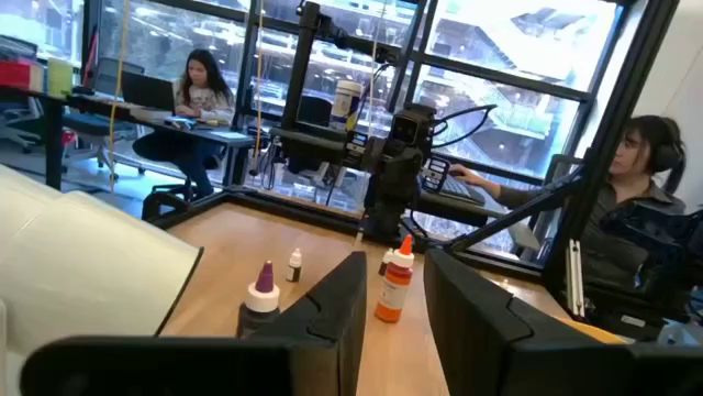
**Estimate the distance from the camera to the spot at pixel (664, 292). In centimeters, please. Answer in JSON.**
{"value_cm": 73.7}

**what depth is the spot at pixel (110, 178) at
In centimeters, please. Answer in JSON.**
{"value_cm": 314.1}

**Could you figure out which of the spot at pixel (375, 158) and the spot at pixel (528, 127) is farther away? Answer in JSON.**
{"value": "spot at pixel (528, 127)"}

**Kindly provide the distance between the spot at pixel (375, 158) and the spot at pixel (490, 92). In centimeters, please. Answer in JSON.**
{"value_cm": 315.7}

**Now find how far the spot at pixel (64, 300) is from the spot at pixel (528, 127). In centimeters, please. Answer in JSON.**
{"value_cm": 373.6}

